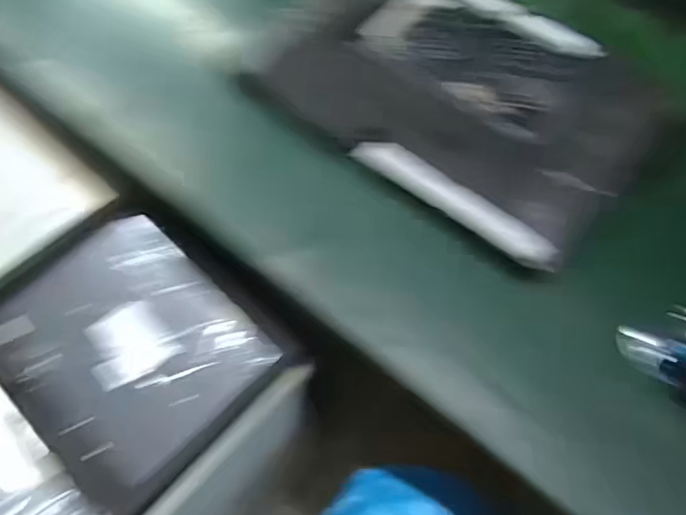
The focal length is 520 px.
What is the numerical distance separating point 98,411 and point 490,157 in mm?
426

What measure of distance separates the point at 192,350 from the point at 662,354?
412 mm

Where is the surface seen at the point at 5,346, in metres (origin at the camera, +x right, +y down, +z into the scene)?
(-0.337, 0.089, 0.520)

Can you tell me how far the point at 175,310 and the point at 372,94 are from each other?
0.30 metres

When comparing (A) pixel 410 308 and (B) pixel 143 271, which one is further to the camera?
(B) pixel 143 271

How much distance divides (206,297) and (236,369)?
0.09 m

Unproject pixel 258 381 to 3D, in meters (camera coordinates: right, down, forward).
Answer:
(-0.082, 0.120, 0.505)

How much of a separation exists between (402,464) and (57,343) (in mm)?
480

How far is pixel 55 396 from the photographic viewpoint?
49.1cm

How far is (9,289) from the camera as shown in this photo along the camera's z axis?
0.55 m

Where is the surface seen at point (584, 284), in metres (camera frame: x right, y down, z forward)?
(0.203, 0.023, 0.434)

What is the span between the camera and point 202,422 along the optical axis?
478mm

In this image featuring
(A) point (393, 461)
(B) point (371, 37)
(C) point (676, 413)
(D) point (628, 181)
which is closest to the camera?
(C) point (676, 413)

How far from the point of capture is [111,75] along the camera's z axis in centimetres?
66.5

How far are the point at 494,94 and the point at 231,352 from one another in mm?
355

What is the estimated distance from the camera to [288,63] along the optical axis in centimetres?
51.9

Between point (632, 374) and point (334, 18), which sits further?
point (334, 18)

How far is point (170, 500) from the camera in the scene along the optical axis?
470 mm

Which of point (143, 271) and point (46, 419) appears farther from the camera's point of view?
point (143, 271)

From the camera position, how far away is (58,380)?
0.50 metres

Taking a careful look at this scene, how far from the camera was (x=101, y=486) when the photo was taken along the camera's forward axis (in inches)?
17.67

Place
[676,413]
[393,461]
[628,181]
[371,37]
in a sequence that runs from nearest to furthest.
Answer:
[676,413]
[628,181]
[371,37]
[393,461]

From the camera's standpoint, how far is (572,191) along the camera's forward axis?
43.0 cm
